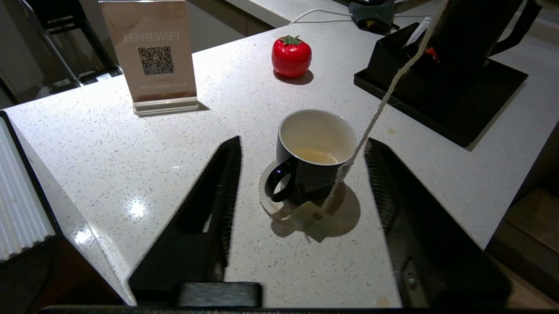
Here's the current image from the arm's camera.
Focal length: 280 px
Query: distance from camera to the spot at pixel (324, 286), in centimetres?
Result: roughly 30.3 centimetres
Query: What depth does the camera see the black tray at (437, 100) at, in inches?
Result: roughly 21.1 inches
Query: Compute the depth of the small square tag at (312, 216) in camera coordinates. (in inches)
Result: roughly 13.8 inches
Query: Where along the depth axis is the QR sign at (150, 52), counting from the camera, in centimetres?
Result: roughly 40.8 centimetres
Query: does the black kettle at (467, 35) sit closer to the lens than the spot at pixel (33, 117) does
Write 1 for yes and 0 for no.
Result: 0
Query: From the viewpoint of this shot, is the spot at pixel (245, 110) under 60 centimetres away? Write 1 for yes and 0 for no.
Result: 1
